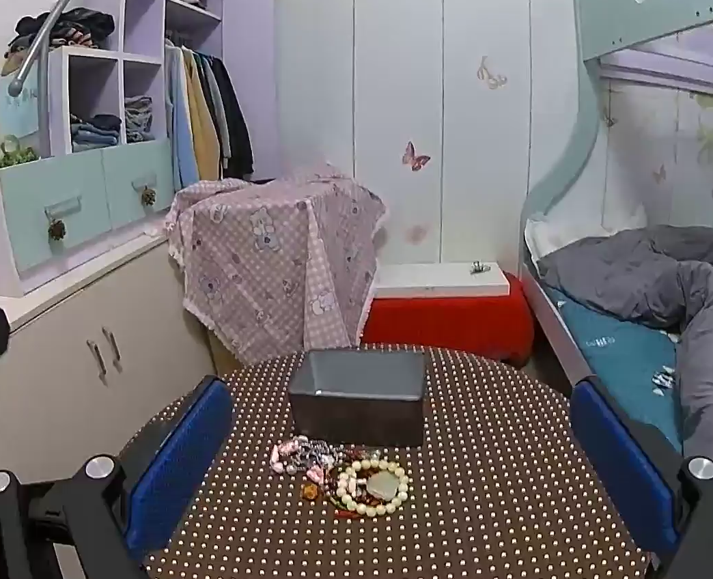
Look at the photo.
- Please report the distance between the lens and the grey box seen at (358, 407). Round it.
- 42 cm.
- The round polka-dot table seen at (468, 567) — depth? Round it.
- 28 cm.
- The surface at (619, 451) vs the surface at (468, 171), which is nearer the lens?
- The surface at (619, 451).
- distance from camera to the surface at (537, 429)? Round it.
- 43 cm.
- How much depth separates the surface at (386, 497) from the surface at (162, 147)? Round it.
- 90 cm.
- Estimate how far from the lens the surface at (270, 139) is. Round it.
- 174 cm.
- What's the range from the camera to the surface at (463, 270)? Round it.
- 183 cm.
